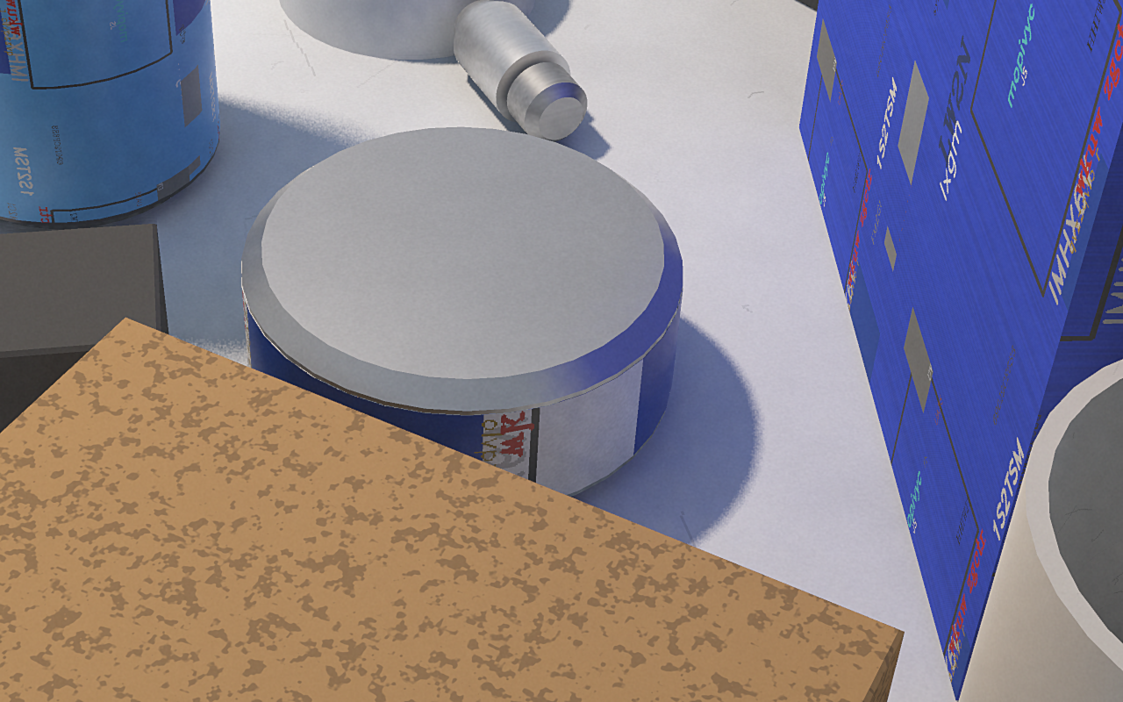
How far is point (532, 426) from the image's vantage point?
35.3 cm

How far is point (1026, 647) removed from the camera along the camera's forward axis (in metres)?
0.255

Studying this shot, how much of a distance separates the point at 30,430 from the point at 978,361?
0.519ft

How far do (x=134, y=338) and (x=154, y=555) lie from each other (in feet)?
0.171

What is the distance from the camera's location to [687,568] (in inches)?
12.23

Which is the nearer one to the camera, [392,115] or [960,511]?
[960,511]

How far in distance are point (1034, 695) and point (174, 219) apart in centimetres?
24.3

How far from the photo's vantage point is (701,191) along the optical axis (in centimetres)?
45.1

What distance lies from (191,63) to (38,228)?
5.0 cm

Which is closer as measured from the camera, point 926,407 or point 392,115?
point 926,407

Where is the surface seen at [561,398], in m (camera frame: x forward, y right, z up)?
(0.351, 0.000, -0.009)

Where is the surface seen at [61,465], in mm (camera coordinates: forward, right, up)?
(321, -82, -19)

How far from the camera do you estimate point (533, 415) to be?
0.351 m

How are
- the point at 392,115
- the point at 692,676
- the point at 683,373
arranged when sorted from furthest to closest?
the point at 392,115 > the point at 683,373 > the point at 692,676

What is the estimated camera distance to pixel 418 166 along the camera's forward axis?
0.394m

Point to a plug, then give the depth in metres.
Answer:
[518,69], 0.456 metres

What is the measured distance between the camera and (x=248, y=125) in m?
0.462

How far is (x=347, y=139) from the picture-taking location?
460 millimetres
